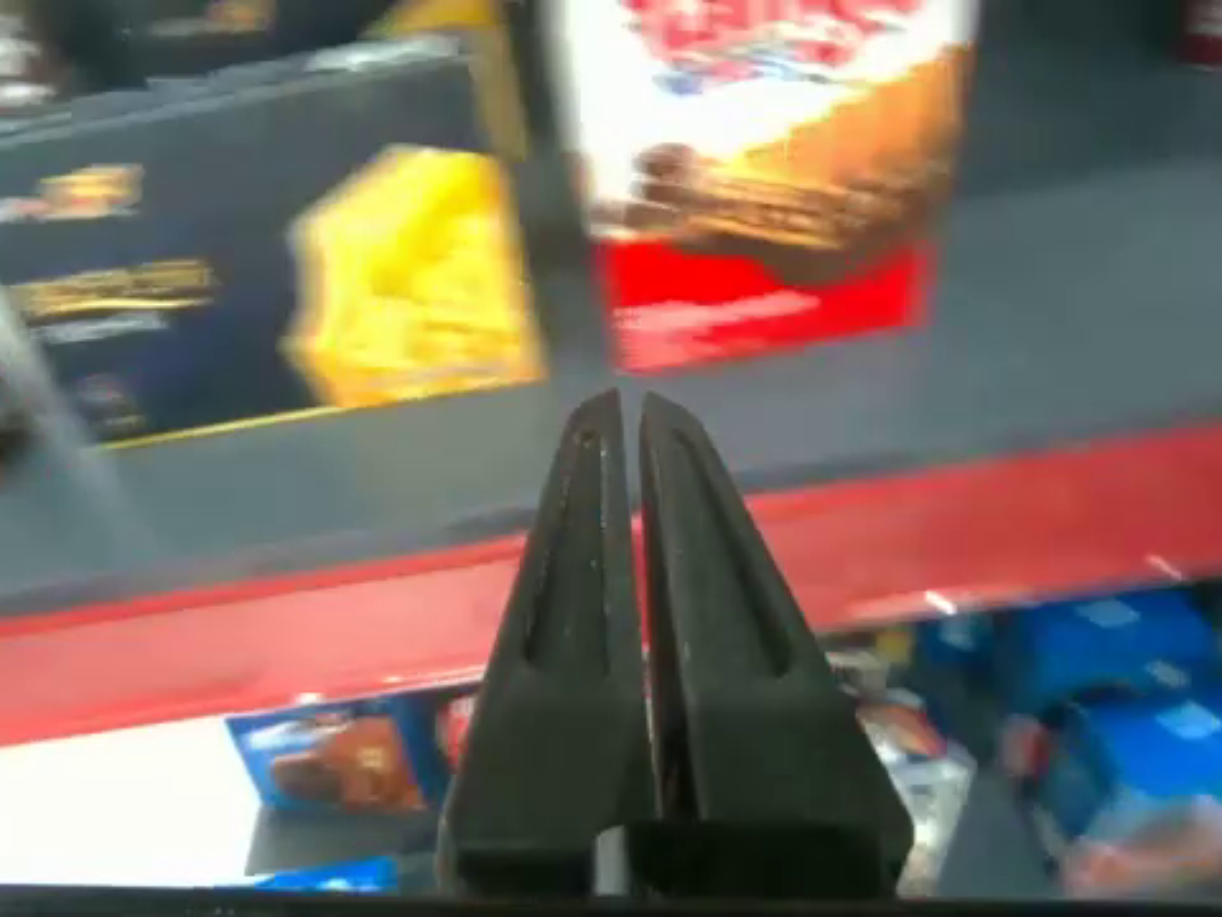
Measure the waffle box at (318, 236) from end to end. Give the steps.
True span ≈ 15.6 cm
Opposite edges: (12, 298), (507, 199)
Span in the image = √((507 - 12)² + (298 - 199)²) = 505 px
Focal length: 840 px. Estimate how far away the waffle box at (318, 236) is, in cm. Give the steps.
Depth = focal length · true span / span in the image = 840 · 15.6 / 505 = 25.9 cm
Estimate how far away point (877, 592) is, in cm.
23.7
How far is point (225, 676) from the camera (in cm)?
24.5
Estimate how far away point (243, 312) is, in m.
0.259
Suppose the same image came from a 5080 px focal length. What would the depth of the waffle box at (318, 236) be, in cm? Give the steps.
Depth = focal length · true span / span in the image = 5080 · 15.6 / 505 = 156.9 cm
